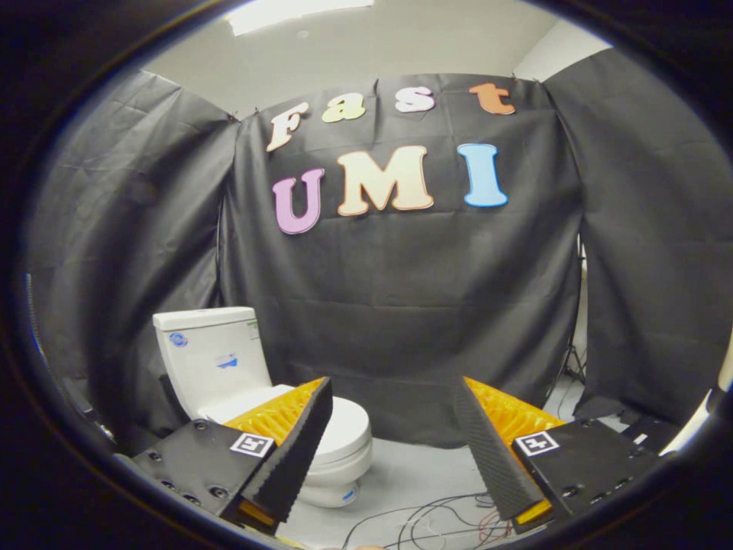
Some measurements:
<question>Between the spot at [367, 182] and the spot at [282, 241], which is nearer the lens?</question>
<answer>It's the spot at [367, 182].</answer>
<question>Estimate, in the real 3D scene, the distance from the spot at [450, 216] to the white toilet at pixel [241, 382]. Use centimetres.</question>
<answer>My estimate is 94.3 centimeters.</answer>
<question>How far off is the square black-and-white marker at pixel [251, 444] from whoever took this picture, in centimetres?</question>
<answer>The square black-and-white marker at pixel [251, 444] sits about 6.1 centimeters away.</answer>
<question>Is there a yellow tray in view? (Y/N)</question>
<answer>N.</answer>
